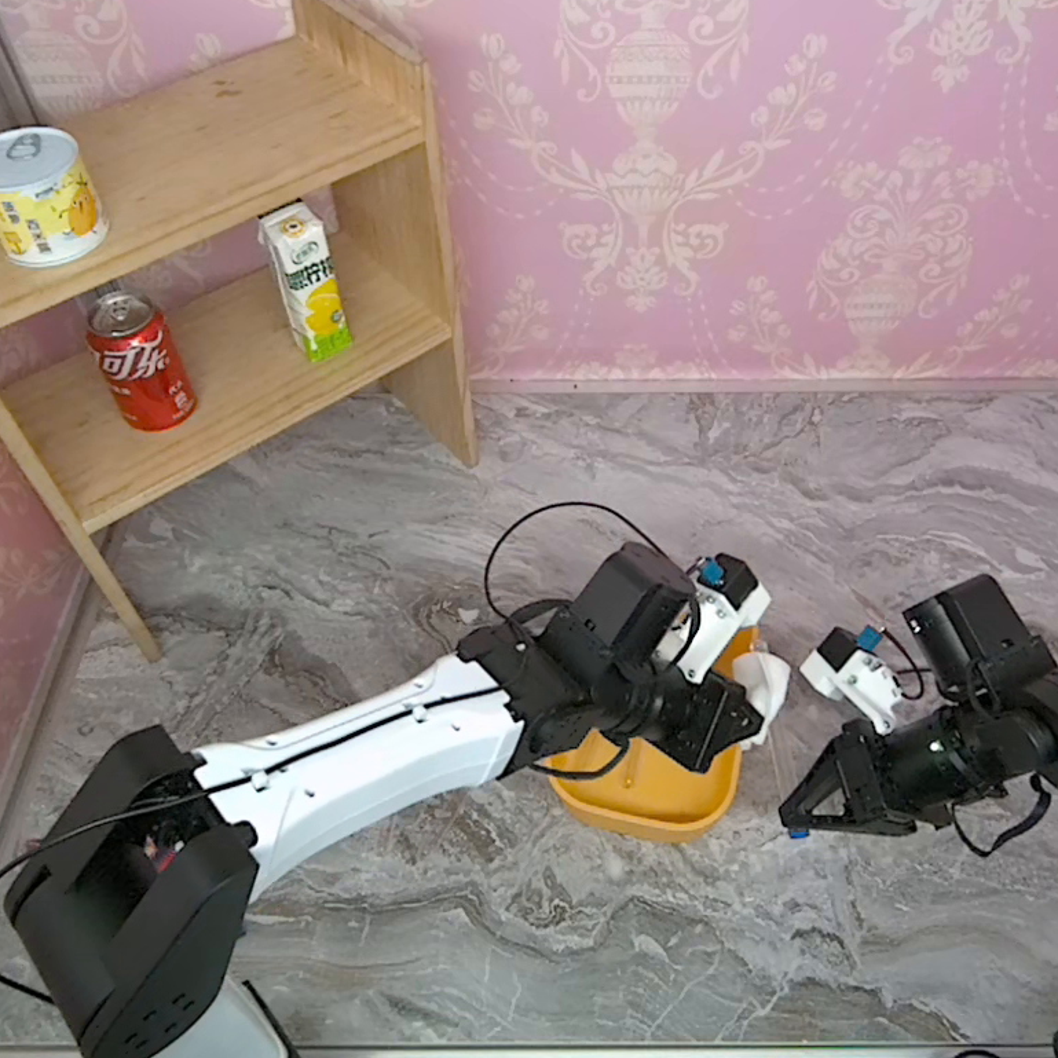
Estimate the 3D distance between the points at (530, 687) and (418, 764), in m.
0.088
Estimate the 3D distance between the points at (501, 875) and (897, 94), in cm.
79.9
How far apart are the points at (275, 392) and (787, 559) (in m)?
0.540
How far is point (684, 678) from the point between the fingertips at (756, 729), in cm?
11.2
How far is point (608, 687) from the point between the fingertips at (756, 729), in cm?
18.2
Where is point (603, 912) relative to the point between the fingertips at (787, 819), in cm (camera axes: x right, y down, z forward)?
-13.6, 10.8, 9.0
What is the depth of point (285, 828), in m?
0.466
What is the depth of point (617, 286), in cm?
115.0
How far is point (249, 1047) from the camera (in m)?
0.607
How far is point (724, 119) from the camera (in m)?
0.989
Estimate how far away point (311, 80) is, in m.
0.871
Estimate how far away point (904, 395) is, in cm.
122.2
